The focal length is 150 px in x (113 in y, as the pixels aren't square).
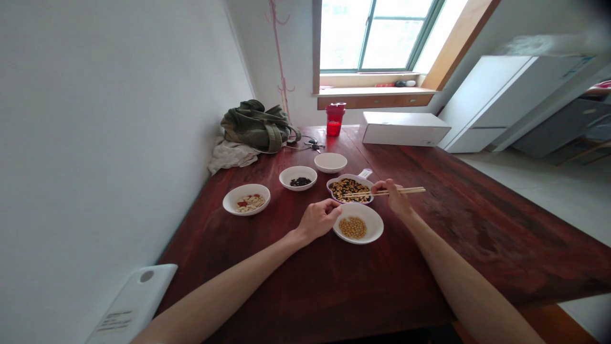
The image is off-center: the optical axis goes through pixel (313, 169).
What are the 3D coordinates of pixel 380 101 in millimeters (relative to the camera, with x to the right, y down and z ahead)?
(862, -1153, 1939)

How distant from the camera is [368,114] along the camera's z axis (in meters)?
0.786

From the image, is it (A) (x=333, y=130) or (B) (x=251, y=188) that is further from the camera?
(A) (x=333, y=130)

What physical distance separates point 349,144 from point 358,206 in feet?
1.506

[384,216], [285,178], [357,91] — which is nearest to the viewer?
[384,216]

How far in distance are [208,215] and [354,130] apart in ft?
2.870

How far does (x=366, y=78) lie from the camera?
1966mm

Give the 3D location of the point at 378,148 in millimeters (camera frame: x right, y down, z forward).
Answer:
(312, -132, 718)

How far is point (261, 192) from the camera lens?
1.518 feet

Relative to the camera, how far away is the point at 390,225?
40.7 cm

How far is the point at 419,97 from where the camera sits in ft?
6.325

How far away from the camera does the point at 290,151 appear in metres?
0.698

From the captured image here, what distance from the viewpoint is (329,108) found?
0.724 m

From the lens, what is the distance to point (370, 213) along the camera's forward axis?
1.242ft

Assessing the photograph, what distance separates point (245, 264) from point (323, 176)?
383 millimetres

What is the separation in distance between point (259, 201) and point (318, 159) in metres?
0.267

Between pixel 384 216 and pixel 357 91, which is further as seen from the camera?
pixel 357 91

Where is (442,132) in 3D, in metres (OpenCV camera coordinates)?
(0.586, -0.221, 0.682)

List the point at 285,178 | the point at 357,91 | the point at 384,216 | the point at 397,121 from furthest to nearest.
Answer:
the point at 357,91
the point at 397,121
the point at 285,178
the point at 384,216

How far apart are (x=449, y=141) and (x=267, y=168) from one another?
2391 millimetres

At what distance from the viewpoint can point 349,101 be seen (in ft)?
6.190

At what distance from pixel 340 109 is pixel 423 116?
402 mm

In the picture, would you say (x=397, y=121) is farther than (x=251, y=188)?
Yes
